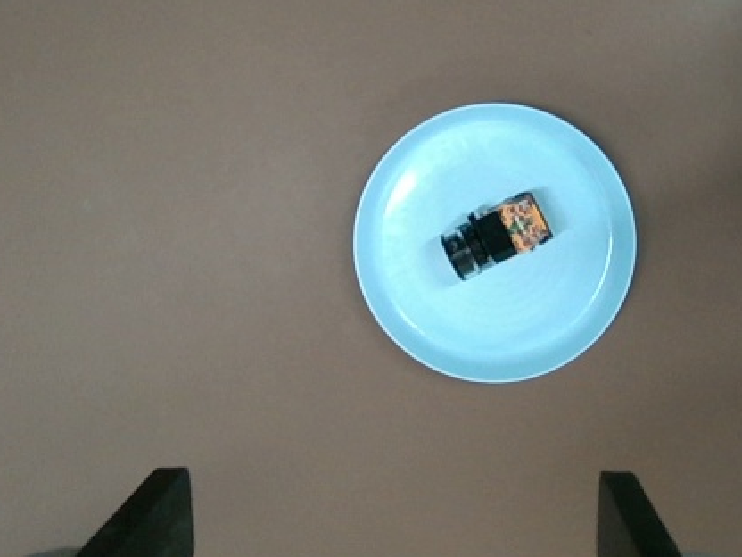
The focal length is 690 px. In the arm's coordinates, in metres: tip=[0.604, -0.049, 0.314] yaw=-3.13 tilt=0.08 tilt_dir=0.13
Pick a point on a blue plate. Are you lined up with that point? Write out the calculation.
Blue plate: pixel (511, 324)
Where the gripper would land: (462, 293)
Gap right in the picture ~ 0.033 m
Gap up in the picture ~ -0.022 m
Picture right, in the arm's axes = (cos(yaw), sin(yaw)) = (cos(-3.13), sin(-3.13)) = (-1.000, -0.012)
Picture up, in the arm's axes = (-sin(yaw), cos(yaw)) = (0.012, -1.000)
Move = gap right * picture right + gap up * picture up = 0.033 * (-1.000, -0.012) + (-0.022) * (0.012, -1.000) = (-0.033, 0.022) m
New position = tip + move = (0.604, -0.049) + (-0.033, 0.022) = (0.571, -0.027) m
Distance to move = sqrt((-0.033)**2 + 0.022**2) = 0.040 m
Lined up (within 0.02 m)? 0.040 >= 0.02, so no
